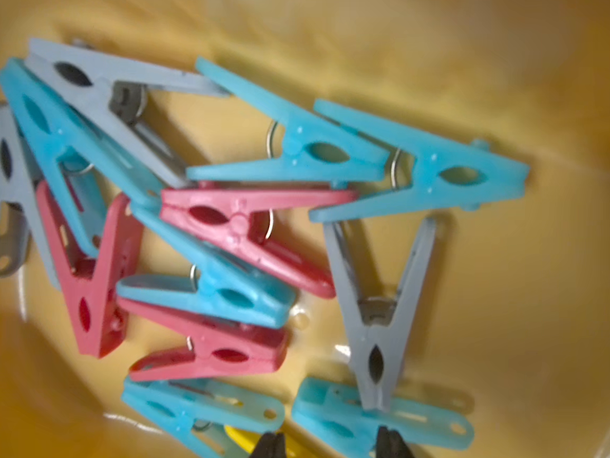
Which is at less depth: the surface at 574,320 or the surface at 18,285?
the surface at 574,320
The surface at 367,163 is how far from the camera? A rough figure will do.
about 93 millimeters
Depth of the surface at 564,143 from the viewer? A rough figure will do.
about 88 millimeters
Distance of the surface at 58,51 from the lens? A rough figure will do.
about 104 millimeters
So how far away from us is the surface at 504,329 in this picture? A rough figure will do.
about 102 millimeters
